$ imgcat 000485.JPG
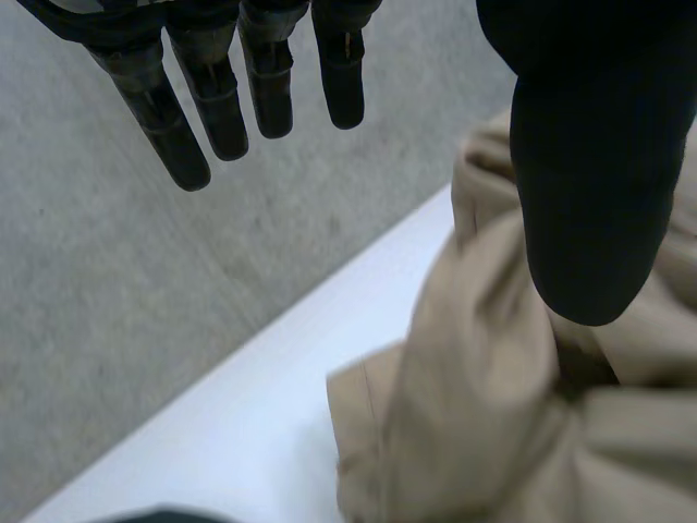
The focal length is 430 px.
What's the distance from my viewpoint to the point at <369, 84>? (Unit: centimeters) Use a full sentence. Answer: The point at <369, 84> appears at a camera distance of 77.9 cm.
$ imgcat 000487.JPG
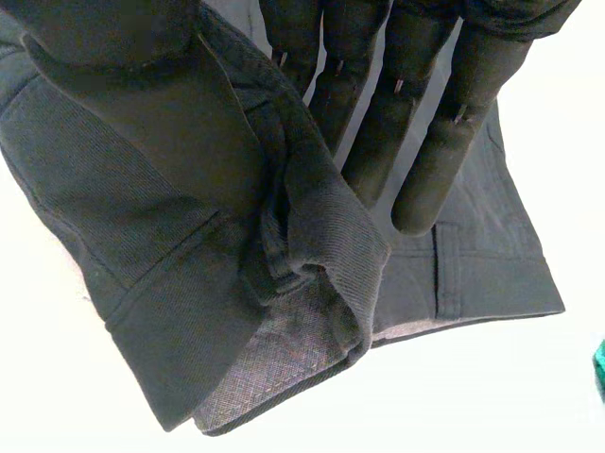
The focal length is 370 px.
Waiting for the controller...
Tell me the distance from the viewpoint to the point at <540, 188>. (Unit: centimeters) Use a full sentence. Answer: The point at <540, 188> is at a depth of 36.8 cm.
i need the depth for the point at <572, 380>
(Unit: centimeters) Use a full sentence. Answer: Seen from the camera, the point at <572, 380> lies at a depth of 28.7 cm.
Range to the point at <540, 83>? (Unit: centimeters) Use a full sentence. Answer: The point at <540, 83> is at a depth of 47.0 cm.
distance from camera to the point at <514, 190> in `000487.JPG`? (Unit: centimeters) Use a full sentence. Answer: The point at <514, 190> in `000487.JPG` lies at roughly 32.2 cm from the camera.
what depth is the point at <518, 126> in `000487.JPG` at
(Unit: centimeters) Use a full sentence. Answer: The distance from the camera to the point at <518, 126> in `000487.JPG` is 38.6 cm.
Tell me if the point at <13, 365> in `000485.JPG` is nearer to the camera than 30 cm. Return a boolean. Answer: False
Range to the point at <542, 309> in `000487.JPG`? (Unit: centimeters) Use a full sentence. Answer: In camera coordinates, the point at <542, 309> in `000487.JPG` has a depth of 28.6 cm.
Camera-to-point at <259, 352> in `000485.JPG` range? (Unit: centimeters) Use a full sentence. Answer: Relative to the camera, the point at <259, 352> in `000485.JPG` sits at a depth of 63.0 cm.
